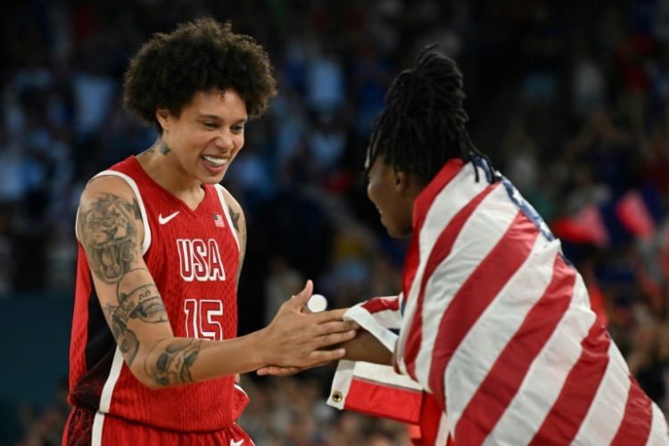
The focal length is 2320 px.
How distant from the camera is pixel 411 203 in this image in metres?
7.04

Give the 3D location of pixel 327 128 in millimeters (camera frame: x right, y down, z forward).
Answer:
(-68, -962, 23531)

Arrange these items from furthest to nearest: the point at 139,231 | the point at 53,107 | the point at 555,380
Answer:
the point at 53,107, the point at 139,231, the point at 555,380

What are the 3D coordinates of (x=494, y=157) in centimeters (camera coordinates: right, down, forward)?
(165, -68, 2395)

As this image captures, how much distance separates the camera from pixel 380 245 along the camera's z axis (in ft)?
72.4

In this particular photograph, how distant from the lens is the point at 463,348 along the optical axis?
6.50 m

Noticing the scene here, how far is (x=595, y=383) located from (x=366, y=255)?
15.2 meters

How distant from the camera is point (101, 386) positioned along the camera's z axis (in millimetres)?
7949

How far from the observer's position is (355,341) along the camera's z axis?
7.36 metres

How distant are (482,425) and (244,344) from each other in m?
1.12

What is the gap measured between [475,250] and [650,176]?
14.1 meters

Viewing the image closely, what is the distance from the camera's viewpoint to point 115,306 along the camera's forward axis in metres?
7.61

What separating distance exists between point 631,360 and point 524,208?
721 centimetres

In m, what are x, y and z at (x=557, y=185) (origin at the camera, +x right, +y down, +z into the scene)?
(2.07, -0.35, 21.64)

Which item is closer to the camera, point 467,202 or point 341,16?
point 467,202

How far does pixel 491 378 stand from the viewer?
21.3ft

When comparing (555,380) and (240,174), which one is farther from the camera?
(240,174)

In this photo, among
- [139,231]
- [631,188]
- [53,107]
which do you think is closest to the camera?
[139,231]

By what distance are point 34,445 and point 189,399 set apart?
35.5 feet

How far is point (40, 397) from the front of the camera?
21453mm

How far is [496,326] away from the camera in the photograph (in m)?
6.50

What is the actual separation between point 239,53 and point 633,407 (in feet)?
7.60

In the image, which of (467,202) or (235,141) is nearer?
(467,202)
